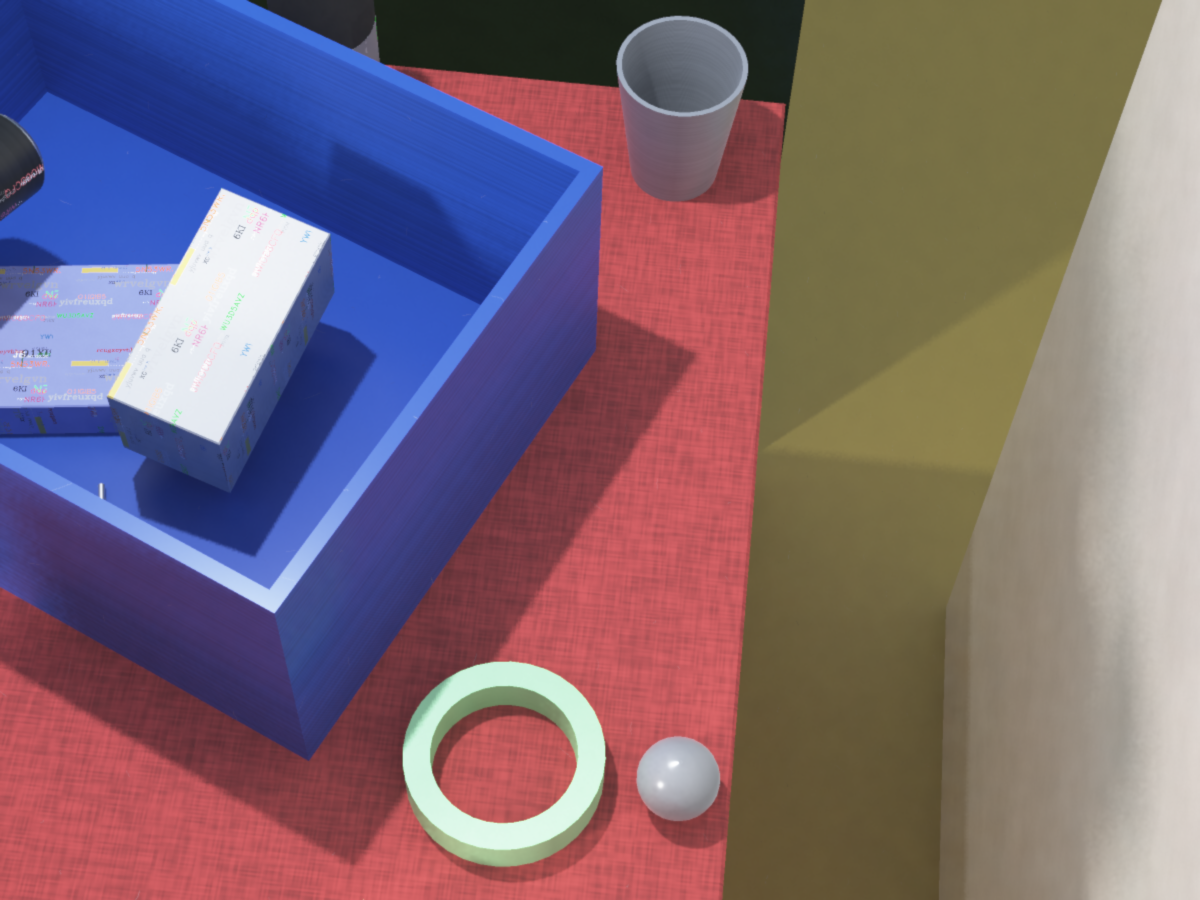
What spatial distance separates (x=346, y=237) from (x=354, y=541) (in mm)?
315

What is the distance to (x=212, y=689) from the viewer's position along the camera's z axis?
3.638ft

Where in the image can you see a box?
(223, 340)

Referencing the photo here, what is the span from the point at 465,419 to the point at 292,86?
232 mm

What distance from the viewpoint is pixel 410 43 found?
1547mm

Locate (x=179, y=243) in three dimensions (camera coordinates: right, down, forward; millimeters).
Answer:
(-252, -124, 1285)

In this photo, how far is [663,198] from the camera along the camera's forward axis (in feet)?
4.30

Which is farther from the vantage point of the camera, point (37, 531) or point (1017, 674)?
point (1017, 674)

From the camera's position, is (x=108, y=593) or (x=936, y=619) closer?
(x=108, y=593)

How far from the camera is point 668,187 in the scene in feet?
4.26

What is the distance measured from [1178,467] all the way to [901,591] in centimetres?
84.7

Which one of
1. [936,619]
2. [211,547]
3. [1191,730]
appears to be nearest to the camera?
[1191,730]

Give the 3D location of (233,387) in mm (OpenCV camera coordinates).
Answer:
(-190, -32, 1114)

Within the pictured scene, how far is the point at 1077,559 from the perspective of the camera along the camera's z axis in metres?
1.34

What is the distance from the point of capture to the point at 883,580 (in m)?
1.94

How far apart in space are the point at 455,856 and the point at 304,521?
213mm

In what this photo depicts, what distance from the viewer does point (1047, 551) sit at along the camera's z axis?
1451 millimetres

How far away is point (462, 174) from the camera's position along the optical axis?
1168 mm
